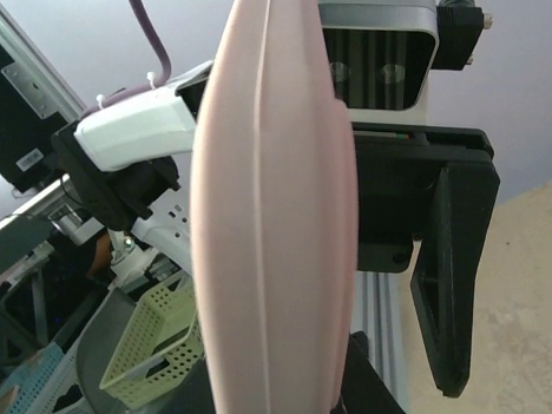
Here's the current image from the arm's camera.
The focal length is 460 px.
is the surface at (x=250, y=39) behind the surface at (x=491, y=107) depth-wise nope
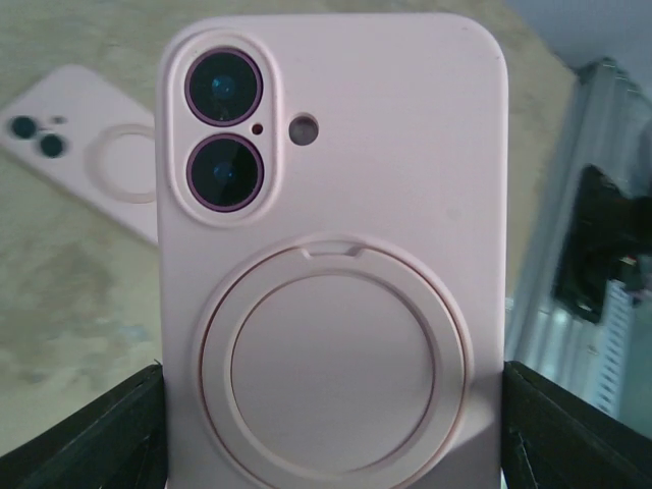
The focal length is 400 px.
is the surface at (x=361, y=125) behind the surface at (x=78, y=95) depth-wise nope
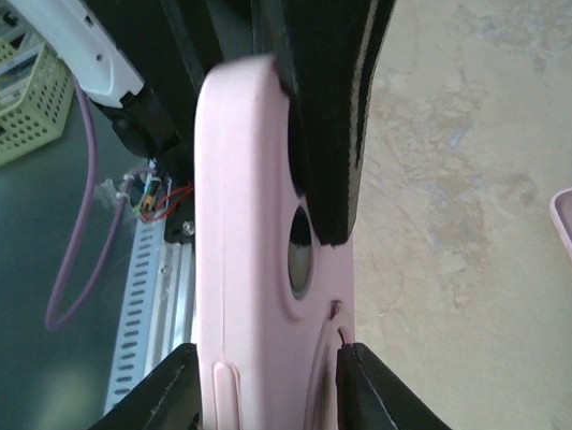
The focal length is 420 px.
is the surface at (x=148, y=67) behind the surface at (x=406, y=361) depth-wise nope
